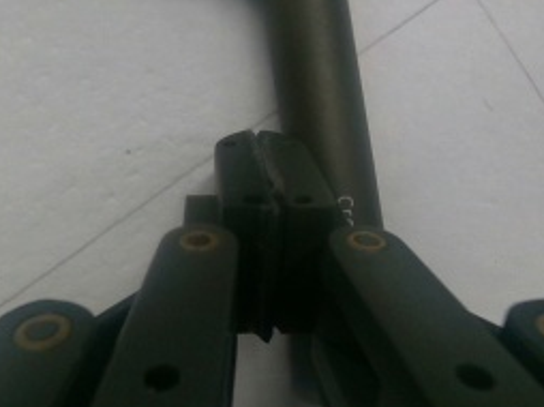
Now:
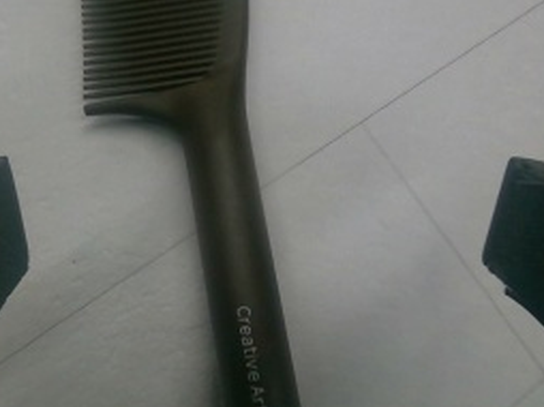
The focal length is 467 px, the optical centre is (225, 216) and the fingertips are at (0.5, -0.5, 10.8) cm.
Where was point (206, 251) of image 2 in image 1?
[295, 132]
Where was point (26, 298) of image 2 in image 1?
[75, 196]
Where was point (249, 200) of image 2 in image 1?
[344, 68]
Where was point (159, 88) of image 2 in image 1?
out of view
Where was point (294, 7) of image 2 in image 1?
out of view
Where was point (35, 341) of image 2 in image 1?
[89, 245]
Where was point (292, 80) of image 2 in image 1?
out of view
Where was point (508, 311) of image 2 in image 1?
out of view
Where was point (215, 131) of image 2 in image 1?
out of view
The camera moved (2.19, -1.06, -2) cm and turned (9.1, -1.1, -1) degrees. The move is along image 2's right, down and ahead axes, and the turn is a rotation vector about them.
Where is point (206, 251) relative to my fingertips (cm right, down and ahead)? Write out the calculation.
In image 1: (295, 132)
Lens distortion: small
Corrected for the turn = (295, 132) rotated by (-9.1, 1.1, 1) degrees = (304, 208)
Parallax in x = 304 - 206 = 98 px
Pixels from centre = 304 - 225 = 79 px
Depth = (focal length × move right - pixels from centre × move ahead) / parallax = (467 × 2.19 - 79 × (-2)) / 98 = (1022.73 - (-158)) / 98 = 1180.73 / 98 = 12.0 cm
Right of the camera = (x - centre x) × depth / focal length = (206 - 225) × 12.0 / 467 = -0.5 cm
Down from the camera = (y - centre y) × depth / focal length = (251 - 216) × 12.0 / 467 = 0.9 cm
From the fingertips = (right, down, depth) - fingertips = (-0.5, 0.9, 12.0) - (0.5, -0.5, 10.8) = (-1.0, 1.4, 1.2) cm
Would closing now pinch that exact spot? maybe
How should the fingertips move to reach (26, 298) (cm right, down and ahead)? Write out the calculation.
In image 1: (75, 196)
Lens distortion: small
Corrected for the turn = (75, 196) rotated by (-9.1, 1.1, 1) degrees = (84, 268)
Parallax in x = 84 - 26 = 58 px
Pixels from centre = 84 - 225 = -141 px
Depth = (focal length × move right - pixels from centre × move ahead) / parallax = (467 × 2.19 - (-141) × (-2)) / 58 = (1022.73 - 282) / 58 = 740.73 / 58 = 12.8 cm
Right of the camera = (x - centre x) × depth / focal length = (26 - 225) × 12.8 / 467 = -5.5 cm
Down from the camera = (y - centre y) × depth / focal length = (298 - 216) × 12.8 / 467 = 2.2 cm
From the fingertips = (right, down, depth) - fingertips = (-5.5, 2.2, 12.8) - (0.5, -0.5, 10.8) = (-6.0, 2.7, 2.0) cm
Would closing now pinch that exact spot? no
